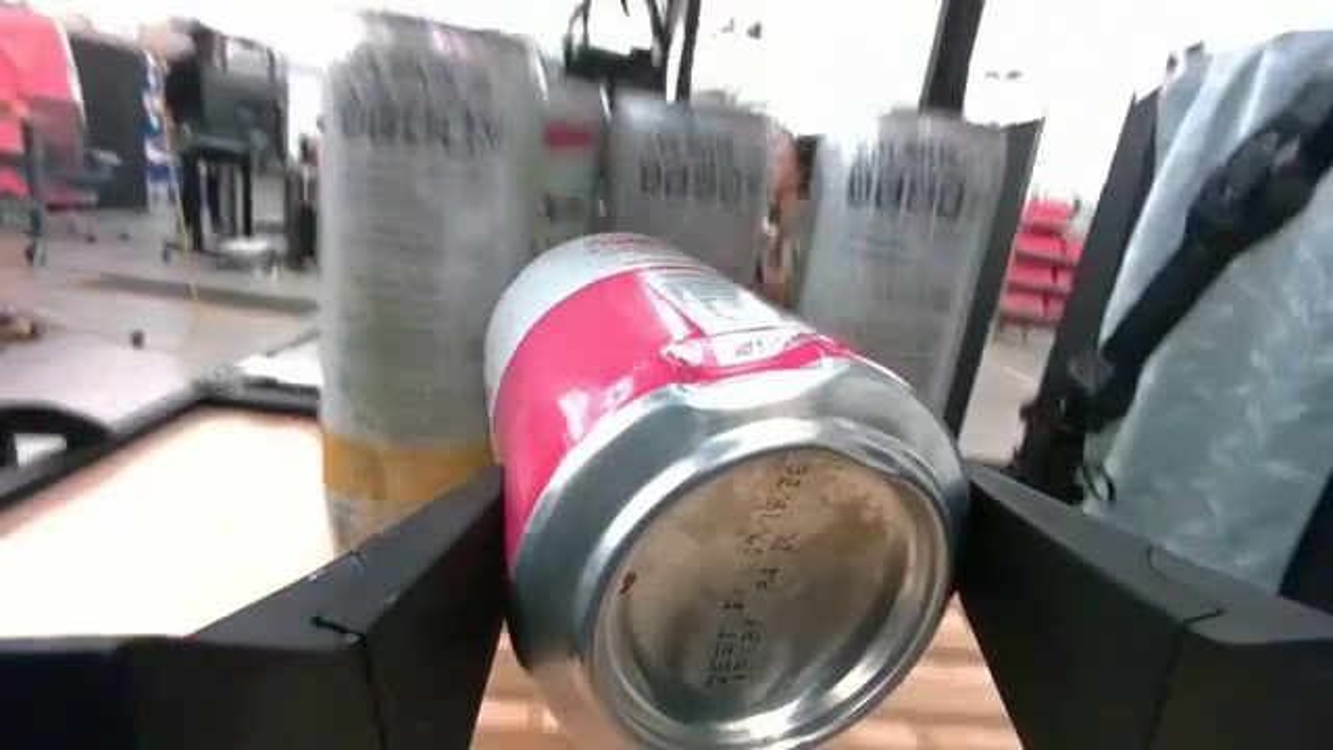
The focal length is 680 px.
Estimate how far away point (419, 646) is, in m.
0.070
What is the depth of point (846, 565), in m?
0.085
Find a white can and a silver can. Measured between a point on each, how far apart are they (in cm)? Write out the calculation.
White can: at (575, 96), depth ≈ 21.7 cm
Silver can: at (909, 176), depth ≈ 18.9 cm
Gap across the image ≈ 10.3 cm
Depth gap = 21.7 - 18.9 = 2.8 cm
Straight-line distance = sqrt(gap across the image^2 + depth gap^2) = sqrt(10.3^2 + 2.8^2) = 10.7 cm
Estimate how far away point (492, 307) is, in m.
0.184
